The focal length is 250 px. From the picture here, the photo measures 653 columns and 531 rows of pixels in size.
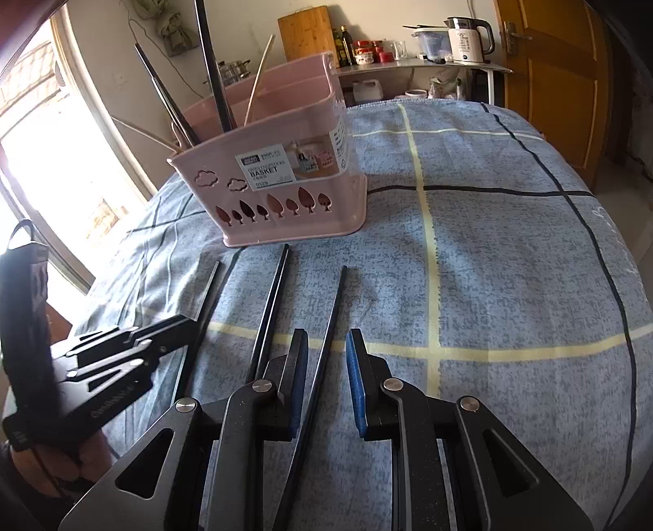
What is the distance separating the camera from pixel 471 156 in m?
0.227

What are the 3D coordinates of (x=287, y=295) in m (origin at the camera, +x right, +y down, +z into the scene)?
(-0.027, 0.015, 0.180)

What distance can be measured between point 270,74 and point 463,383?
0.282 meters

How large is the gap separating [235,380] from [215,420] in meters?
0.090

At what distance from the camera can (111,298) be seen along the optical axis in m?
0.263

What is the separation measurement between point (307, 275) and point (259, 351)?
66mm

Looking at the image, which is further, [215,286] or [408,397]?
[215,286]

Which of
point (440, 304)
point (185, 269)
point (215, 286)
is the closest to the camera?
point (440, 304)

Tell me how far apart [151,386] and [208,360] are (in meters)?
0.054

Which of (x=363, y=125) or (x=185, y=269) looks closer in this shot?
(x=185, y=269)

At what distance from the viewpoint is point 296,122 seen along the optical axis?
0.445 ft

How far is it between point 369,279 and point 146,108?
1612 millimetres

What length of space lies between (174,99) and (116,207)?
2.805 meters

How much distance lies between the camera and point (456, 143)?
25.1 centimetres

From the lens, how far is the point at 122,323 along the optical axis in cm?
22.2

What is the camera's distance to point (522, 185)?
17.9cm

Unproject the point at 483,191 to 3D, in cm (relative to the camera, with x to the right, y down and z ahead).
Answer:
(14.5, -7.6, 18.8)

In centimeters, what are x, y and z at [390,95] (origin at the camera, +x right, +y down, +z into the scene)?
(38.4, -104.4, 116.1)

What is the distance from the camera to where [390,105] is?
0.376 m

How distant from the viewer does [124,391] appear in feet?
0.295

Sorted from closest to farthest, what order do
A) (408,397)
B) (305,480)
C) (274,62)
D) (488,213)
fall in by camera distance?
1. (408,397)
2. (305,480)
3. (488,213)
4. (274,62)

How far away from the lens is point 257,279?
0.198 m

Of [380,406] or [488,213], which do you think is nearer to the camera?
[380,406]
